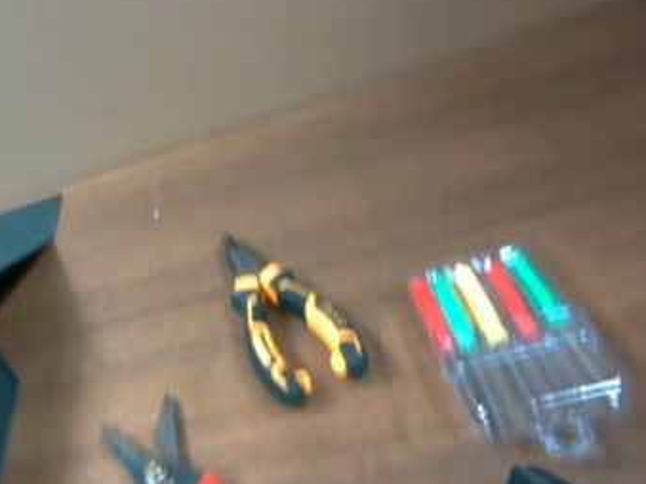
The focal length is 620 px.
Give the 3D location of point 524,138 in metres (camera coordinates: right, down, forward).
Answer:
(0.143, -0.075, 0.490)

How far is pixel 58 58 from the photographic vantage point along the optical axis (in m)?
0.52

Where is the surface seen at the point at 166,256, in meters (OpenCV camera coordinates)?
(-0.120, 0.011, 0.460)

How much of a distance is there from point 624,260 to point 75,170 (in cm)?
46.4

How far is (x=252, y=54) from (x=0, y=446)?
0.39 m

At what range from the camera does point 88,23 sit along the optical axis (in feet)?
1.68

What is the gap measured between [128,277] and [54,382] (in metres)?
0.10

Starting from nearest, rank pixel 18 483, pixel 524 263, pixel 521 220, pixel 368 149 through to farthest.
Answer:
1. pixel 18 483
2. pixel 524 263
3. pixel 521 220
4. pixel 368 149

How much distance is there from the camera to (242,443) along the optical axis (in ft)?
1.05

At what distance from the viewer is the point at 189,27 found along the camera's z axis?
21.19 inches

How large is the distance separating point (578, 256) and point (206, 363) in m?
0.22

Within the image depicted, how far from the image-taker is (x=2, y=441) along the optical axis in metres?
0.34

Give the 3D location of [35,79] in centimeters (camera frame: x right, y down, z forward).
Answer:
(-25.9, -14.9, 52.6)

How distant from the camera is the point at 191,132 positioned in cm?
59.4

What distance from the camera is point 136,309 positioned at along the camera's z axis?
419mm

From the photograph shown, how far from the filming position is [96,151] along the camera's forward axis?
0.58 metres

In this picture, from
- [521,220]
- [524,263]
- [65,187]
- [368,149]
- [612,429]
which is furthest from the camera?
[65,187]

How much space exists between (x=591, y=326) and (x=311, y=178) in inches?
9.29

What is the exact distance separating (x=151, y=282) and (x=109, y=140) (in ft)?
0.67

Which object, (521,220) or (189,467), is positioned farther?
(521,220)

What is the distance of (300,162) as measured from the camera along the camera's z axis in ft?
1.72

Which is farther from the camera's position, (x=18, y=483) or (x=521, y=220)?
(x=521, y=220)

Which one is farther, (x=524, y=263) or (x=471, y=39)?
(x=471, y=39)
